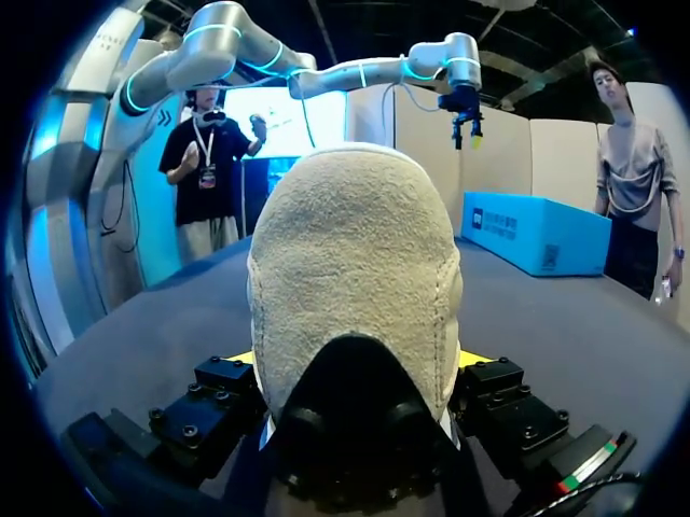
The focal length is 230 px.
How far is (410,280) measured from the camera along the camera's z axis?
67 millimetres

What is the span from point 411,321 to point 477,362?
45 mm

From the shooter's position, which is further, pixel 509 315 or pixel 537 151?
pixel 537 151

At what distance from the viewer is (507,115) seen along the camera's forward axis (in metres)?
1.519

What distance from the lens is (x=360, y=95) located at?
5.192 feet

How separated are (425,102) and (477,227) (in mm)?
1618

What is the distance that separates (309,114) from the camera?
152.4 centimetres

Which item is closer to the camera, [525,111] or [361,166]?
[361,166]

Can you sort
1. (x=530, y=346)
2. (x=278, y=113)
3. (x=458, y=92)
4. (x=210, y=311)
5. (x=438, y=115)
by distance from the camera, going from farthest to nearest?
(x=438, y=115) > (x=278, y=113) > (x=458, y=92) > (x=210, y=311) > (x=530, y=346)

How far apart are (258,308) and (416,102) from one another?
6.685ft

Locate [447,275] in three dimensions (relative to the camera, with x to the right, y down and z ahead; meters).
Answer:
(0.029, 0.003, 0.071)

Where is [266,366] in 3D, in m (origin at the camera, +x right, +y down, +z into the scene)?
(-0.031, 0.033, 0.065)

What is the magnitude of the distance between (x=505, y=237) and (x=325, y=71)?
2.267 ft

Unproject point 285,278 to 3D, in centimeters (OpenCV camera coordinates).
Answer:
(-2.3, 0.4, 6.8)

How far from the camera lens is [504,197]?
1.346ft

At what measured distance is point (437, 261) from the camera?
71 millimetres

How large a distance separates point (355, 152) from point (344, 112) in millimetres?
1992

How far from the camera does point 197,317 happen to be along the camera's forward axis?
19.1cm

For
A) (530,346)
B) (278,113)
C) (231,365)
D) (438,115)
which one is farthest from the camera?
(438,115)

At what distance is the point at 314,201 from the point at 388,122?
1871 mm

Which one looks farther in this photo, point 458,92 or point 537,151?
point 537,151

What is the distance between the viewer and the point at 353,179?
0.223ft

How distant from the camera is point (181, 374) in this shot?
0.115 m
